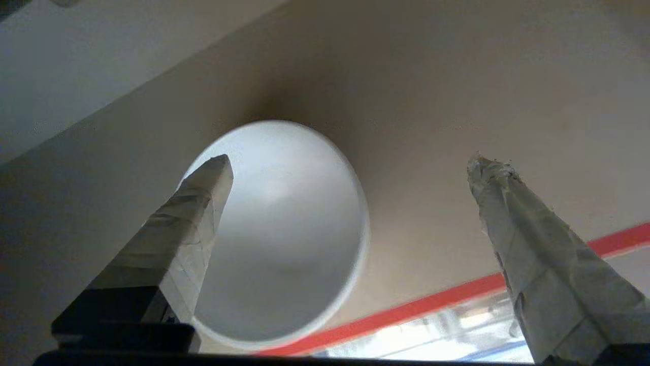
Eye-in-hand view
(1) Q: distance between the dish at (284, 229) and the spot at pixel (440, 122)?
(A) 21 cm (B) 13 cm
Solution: (B)
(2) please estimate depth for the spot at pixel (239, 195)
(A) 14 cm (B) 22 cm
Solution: (B)
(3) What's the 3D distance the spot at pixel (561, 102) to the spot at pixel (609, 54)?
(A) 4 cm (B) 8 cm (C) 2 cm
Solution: (A)
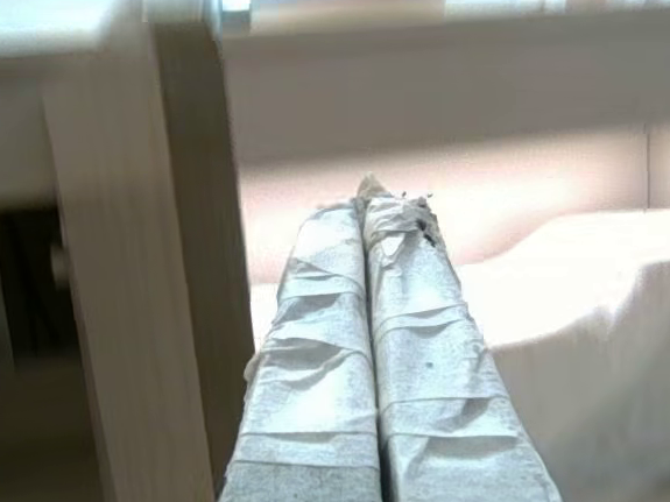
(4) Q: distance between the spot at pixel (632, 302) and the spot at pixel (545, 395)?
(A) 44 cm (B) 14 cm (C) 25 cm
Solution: (B)
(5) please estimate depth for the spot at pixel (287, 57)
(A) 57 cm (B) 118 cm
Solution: (A)
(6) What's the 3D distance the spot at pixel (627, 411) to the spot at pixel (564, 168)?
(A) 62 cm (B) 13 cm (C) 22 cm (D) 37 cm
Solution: (D)
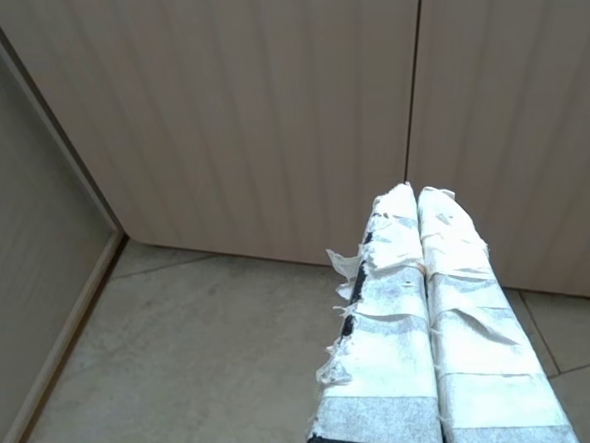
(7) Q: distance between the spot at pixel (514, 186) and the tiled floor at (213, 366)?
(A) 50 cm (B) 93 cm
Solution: (A)
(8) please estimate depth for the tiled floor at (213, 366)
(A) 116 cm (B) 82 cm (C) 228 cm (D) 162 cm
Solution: (B)
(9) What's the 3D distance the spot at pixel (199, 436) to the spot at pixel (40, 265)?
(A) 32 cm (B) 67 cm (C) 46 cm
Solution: (A)
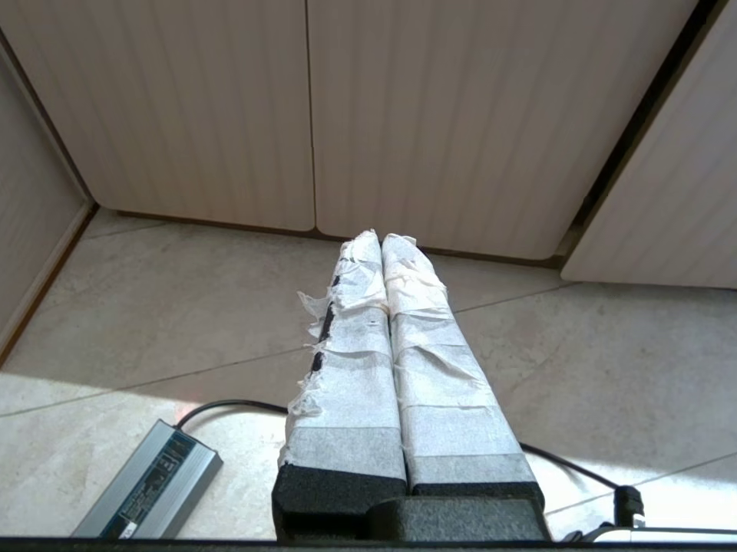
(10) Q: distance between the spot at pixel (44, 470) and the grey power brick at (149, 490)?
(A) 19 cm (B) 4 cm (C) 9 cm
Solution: (A)
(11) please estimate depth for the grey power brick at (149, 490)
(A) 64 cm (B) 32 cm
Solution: (A)
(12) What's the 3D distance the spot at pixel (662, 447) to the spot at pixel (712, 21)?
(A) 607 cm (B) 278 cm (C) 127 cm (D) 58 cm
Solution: (D)
